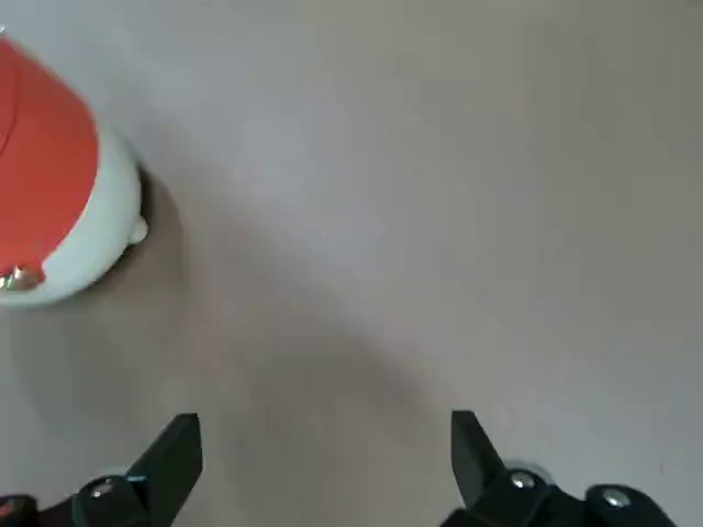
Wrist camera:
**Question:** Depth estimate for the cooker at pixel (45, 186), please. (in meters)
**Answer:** 0.277 m

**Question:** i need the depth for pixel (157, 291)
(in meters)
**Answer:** 0.368 m

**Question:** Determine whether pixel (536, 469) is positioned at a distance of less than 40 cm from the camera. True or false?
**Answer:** true

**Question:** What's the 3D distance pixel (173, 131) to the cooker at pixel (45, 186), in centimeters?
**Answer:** 16.9 cm

